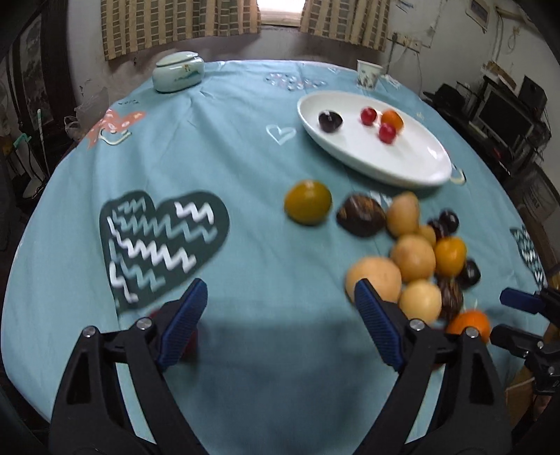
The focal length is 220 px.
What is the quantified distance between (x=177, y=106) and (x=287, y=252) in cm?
35.6

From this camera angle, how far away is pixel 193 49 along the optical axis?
806mm

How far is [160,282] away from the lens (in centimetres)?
14.9

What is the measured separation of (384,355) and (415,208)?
151mm

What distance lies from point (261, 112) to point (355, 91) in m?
0.302

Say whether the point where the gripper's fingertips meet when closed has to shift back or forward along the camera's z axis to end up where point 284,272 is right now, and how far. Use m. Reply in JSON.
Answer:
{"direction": "forward", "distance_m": 0.035}

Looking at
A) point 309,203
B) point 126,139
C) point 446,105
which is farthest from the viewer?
point 446,105

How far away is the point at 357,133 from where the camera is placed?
0.301m

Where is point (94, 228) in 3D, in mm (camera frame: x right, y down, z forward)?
(-190, 7, 160)

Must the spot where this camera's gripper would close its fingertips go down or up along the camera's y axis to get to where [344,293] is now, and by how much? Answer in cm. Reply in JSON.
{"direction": "down", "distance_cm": 2.1}

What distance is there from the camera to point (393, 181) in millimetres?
212

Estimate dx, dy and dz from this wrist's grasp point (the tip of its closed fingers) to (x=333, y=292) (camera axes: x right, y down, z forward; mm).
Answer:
(42, 20, 27)

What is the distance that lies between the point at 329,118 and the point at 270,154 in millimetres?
104

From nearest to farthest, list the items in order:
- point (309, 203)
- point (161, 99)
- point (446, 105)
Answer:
point (309, 203) < point (161, 99) < point (446, 105)

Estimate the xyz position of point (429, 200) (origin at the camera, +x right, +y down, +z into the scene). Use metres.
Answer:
(0.201, -0.029, 0.236)

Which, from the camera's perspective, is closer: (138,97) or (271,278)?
(271,278)

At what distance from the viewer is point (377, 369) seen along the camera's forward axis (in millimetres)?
119

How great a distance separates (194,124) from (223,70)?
34.3 centimetres

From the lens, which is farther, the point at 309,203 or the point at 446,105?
the point at 446,105

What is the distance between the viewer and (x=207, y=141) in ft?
0.866

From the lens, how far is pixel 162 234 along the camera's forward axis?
0.174 metres

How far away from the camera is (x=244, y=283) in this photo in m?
0.157

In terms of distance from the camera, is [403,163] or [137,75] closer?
[403,163]

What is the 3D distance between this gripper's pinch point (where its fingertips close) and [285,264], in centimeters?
4.0

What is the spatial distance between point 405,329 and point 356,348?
7.9cm

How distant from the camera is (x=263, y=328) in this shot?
13.8cm

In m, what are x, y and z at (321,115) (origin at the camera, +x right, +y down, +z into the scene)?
(0.060, -0.151, 0.275)
